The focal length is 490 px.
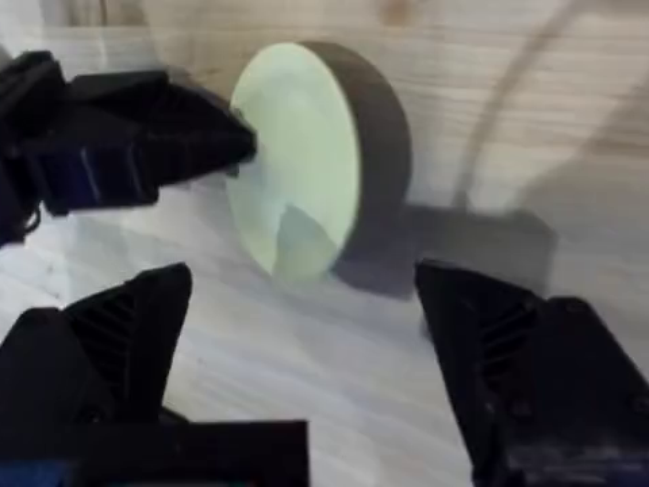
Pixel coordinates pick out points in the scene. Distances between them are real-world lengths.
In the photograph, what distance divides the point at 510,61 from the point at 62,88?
0.22 metres

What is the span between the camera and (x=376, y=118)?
0.781ft

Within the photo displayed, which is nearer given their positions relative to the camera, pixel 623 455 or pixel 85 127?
pixel 623 455

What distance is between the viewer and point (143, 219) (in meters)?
0.35

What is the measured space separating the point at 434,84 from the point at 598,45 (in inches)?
2.45

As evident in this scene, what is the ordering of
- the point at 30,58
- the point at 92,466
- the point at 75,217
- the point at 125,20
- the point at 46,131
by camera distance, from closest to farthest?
the point at 92,466, the point at 46,131, the point at 30,58, the point at 125,20, the point at 75,217

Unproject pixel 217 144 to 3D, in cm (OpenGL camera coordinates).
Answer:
(-5.3, 4.9, -24.2)

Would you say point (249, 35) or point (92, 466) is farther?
point (249, 35)

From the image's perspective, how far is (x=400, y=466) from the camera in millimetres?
294

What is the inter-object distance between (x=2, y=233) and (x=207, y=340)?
162 mm

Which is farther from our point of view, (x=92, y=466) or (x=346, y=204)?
(x=346, y=204)

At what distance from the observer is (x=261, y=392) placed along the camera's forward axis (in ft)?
1.10

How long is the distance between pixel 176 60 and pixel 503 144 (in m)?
0.19

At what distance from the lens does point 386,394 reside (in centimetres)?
28.4

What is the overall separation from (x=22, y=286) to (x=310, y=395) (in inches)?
12.82

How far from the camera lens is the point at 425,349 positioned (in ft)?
0.86

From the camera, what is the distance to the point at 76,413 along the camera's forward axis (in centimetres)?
11.1

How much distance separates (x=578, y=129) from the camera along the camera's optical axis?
199mm

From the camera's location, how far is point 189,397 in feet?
1.25

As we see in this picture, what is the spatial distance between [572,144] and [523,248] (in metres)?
0.05

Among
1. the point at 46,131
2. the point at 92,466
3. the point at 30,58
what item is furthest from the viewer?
the point at 30,58

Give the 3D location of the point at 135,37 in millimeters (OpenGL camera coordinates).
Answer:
(-117, 128, -299)

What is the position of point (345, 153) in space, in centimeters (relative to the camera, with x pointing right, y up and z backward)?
(0.9, 3.9, -21.3)
